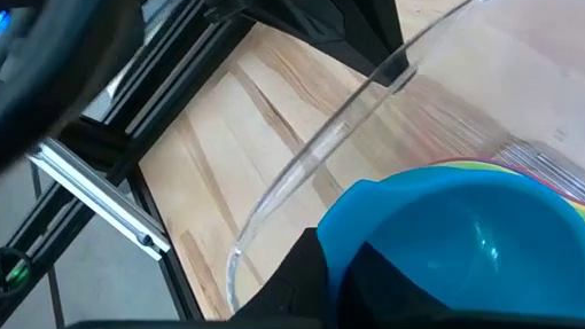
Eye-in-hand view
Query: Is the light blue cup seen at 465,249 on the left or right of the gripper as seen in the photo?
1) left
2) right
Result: 2
